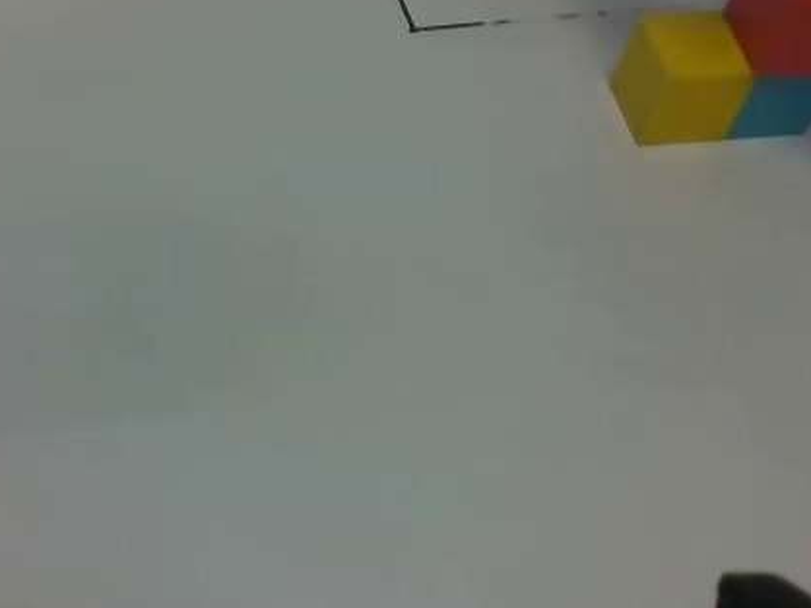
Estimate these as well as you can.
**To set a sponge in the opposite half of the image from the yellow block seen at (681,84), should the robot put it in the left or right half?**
left

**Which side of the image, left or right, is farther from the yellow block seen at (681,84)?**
left

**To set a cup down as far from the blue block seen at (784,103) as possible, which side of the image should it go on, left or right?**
left

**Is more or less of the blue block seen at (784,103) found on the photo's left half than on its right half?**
less

